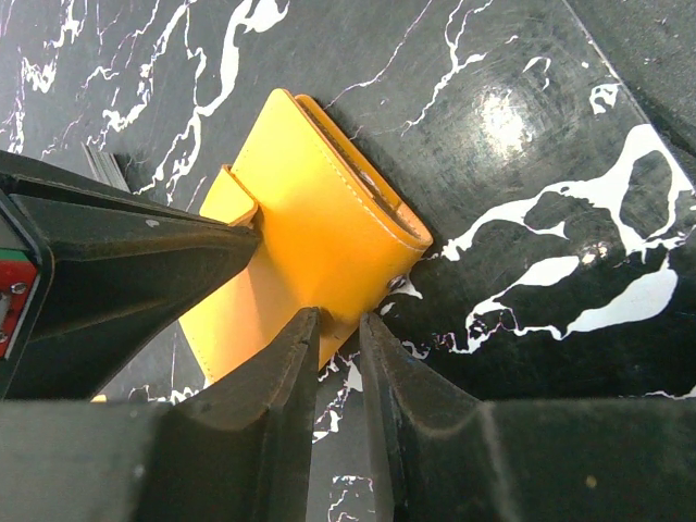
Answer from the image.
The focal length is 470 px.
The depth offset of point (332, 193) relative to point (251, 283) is -0.029 m.
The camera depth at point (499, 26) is 0.123 m.
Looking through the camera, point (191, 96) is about 0.212 m away.
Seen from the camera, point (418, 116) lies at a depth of 0.140 m.
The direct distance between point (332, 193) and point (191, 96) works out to 0.111 m.
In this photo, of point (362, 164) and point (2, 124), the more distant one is point (2, 124).
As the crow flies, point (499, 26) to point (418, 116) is 0.031 m.
